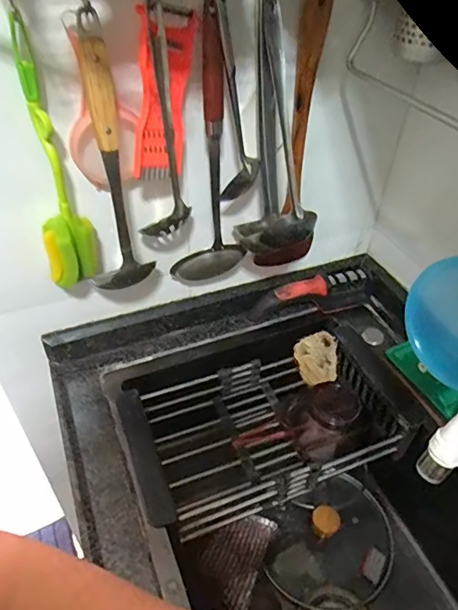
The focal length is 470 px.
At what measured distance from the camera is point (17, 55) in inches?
16.24

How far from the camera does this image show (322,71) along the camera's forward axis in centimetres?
54.7

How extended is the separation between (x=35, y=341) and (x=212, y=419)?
29.4cm

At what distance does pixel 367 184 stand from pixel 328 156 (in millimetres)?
101

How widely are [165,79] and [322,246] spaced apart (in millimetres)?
387

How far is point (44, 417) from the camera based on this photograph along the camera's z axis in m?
0.767

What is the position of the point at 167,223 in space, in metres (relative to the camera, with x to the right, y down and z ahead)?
(-0.073, -0.096, 0.551)

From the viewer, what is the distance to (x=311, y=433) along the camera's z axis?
2.337 feet

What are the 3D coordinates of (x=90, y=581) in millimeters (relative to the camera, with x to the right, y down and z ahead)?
(-79, 156, 267)

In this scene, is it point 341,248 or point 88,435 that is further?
point 341,248

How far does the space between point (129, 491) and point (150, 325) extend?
0.815 feet

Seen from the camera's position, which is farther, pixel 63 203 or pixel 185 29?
pixel 63 203

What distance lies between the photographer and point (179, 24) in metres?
0.453

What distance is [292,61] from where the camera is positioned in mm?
530

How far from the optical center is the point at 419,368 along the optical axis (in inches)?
25.07

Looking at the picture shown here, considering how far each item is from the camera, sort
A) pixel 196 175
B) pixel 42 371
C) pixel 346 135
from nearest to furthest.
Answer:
pixel 196 175
pixel 346 135
pixel 42 371

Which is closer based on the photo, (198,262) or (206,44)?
(206,44)

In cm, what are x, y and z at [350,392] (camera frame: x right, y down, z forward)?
(18.7, 13.4, 72.8)

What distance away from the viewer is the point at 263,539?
25.74 inches

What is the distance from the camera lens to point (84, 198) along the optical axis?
57.6cm

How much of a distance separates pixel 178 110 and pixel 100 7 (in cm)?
11.8

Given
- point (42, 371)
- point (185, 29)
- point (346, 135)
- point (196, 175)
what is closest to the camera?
point (185, 29)

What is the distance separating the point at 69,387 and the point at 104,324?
10.4 cm
